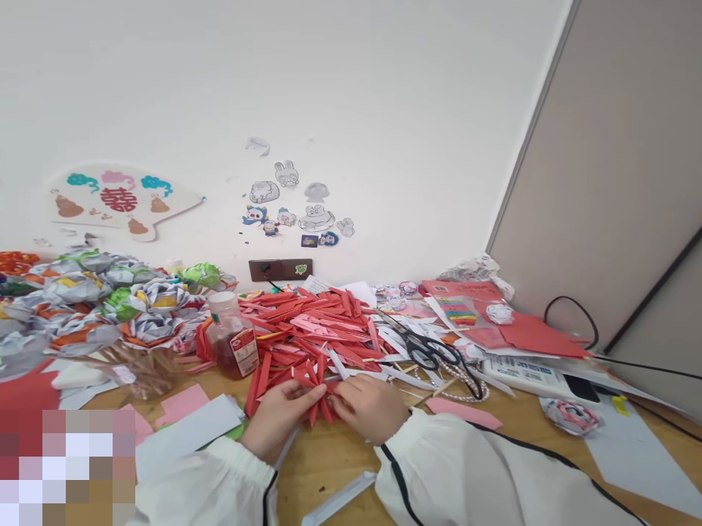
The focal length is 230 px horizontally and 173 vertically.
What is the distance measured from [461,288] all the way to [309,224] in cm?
48.2

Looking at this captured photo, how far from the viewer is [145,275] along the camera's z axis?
0.937ft

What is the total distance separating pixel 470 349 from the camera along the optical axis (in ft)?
1.452

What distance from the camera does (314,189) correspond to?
0.550 m

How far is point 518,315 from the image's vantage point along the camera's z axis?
0.594 m

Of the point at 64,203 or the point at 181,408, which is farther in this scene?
the point at 64,203

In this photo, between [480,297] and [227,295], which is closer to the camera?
[227,295]

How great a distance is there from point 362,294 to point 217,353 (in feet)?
1.155

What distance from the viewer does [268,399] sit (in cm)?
29.3

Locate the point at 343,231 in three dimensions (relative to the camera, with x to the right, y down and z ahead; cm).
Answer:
(-2.3, -11.1, 61.3)

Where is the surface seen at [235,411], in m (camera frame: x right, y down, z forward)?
(-0.163, 0.277, 0.319)

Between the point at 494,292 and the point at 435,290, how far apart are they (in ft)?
0.602

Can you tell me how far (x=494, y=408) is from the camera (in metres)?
0.367

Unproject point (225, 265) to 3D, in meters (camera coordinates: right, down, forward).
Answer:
(-0.342, 0.010, 0.608)

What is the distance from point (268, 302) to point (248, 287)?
126mm

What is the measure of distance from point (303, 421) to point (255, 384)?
0.108 meters

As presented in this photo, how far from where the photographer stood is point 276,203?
0.552 m

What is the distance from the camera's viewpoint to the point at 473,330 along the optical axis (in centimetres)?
51.9

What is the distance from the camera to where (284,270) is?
63.4cm

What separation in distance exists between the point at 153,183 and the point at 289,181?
0.292 meters

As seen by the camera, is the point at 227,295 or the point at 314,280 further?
the point at 314,280
